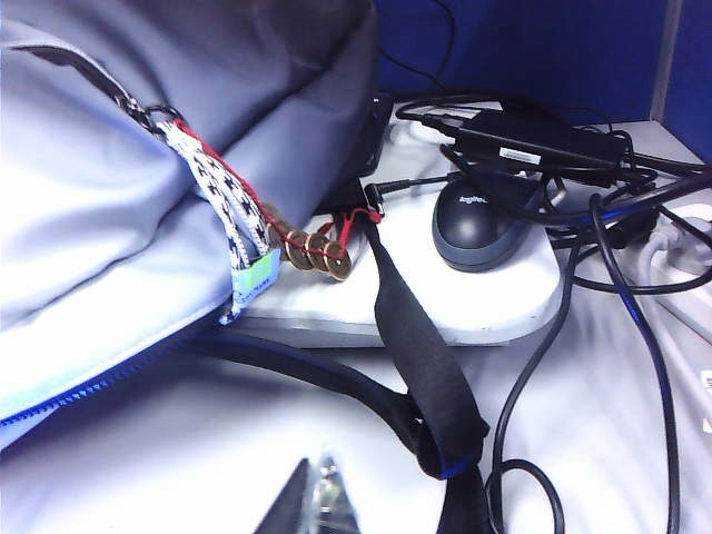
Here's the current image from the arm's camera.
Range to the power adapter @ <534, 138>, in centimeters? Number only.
41.0

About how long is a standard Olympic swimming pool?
An Olympic swimming pool is 50 metres long.

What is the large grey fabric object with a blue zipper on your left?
It looks like a grey bag.

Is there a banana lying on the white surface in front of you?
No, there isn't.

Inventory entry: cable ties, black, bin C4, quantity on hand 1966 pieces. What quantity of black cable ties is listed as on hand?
The entry lists 1966 pieces on hand.

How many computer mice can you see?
I can see one computer mouse.

